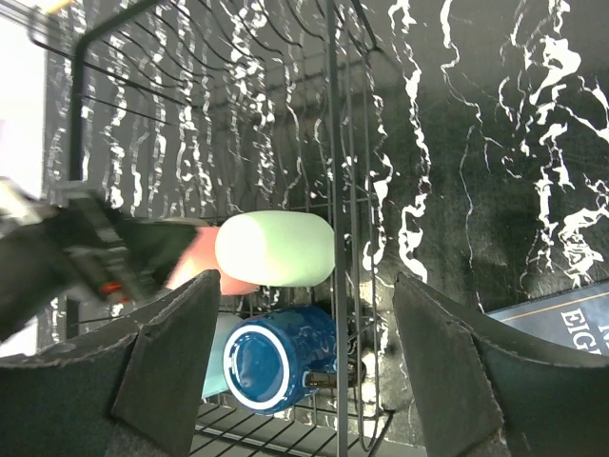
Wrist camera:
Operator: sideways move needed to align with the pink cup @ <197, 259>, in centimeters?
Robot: 10.1 cm to the left
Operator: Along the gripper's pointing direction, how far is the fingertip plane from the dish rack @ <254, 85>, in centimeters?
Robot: 37.0 cm
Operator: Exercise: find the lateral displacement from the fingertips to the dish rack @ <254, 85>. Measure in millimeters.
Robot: 66 mm to the left
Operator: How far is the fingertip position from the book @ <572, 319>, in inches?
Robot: 10.0 in
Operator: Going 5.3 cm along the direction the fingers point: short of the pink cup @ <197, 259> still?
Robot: Yes
